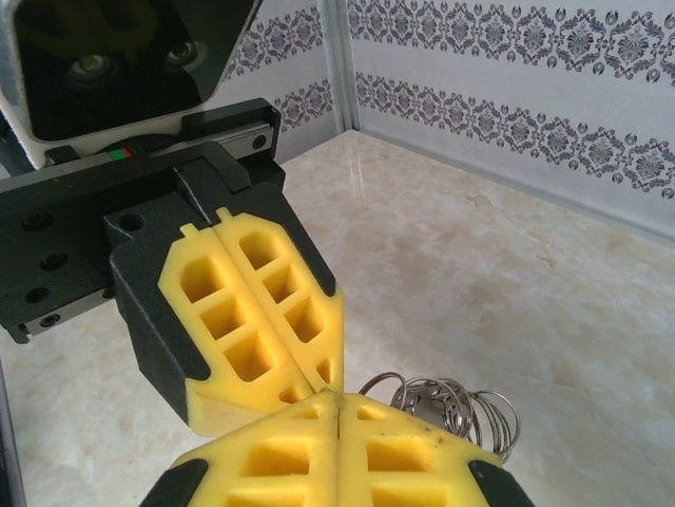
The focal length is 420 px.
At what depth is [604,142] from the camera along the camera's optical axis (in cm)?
54.5

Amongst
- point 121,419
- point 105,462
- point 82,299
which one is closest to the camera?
point 82,299

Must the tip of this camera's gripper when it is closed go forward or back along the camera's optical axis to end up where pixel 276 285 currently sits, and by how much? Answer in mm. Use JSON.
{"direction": "forward", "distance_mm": 25}

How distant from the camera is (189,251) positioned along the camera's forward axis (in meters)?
0.105

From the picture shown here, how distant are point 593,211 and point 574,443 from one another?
0.368 metres

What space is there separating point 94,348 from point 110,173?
0.496 m

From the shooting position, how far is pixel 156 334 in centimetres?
9.5

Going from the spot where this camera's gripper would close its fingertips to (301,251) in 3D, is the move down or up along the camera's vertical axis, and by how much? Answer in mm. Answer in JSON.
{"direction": "up", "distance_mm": 37}

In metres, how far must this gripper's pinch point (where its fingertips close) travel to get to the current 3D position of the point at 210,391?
0.031

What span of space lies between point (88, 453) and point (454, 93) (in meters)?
0.706

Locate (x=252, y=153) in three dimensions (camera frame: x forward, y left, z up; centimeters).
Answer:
(15.3, 3.1, 3.8)

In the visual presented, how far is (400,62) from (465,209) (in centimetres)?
31.8

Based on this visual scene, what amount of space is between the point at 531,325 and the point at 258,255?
41.1cm

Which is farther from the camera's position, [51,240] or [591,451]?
[591,451]

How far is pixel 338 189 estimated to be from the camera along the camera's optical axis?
71.4 cm

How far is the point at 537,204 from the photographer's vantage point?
60.6 cm

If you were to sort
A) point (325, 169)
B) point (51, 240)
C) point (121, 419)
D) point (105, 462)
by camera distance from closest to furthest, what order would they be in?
point (51, 240), point (105, 462), point (121, 419), point (325, 169)

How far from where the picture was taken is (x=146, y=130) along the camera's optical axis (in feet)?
0.408

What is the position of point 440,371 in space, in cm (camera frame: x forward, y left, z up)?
(42.4, -10.5, -11.6)

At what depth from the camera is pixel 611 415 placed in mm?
366

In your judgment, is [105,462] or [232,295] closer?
[232,295]

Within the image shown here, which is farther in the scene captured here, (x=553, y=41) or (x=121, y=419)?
(x=553, y=41)

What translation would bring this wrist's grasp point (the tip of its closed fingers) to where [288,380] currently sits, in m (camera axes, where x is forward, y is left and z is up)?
(0.012, 0.013, 0.004)

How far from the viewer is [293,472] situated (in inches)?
2.90

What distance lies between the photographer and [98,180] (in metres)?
0.105

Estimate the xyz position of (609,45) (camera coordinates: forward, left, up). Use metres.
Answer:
(0.490, -0.324, 0.253)

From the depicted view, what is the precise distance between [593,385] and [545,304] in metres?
0.104
